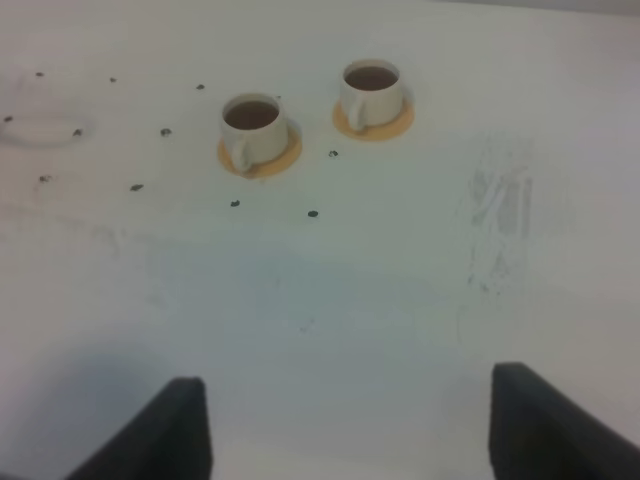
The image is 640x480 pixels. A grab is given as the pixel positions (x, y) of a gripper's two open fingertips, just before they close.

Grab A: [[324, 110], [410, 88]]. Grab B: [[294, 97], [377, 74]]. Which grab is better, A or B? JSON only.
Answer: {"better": "A", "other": "slips"}

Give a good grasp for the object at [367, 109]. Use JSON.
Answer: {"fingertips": [[338, 124], [404, 89]]}

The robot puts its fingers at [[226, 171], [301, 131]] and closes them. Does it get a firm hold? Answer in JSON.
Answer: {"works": true}

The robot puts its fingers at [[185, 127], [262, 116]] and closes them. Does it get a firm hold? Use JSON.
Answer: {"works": false, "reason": "finger_hits_object"}

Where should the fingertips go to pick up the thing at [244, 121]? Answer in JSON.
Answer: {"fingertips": [[212, 145], [299, 129]]}

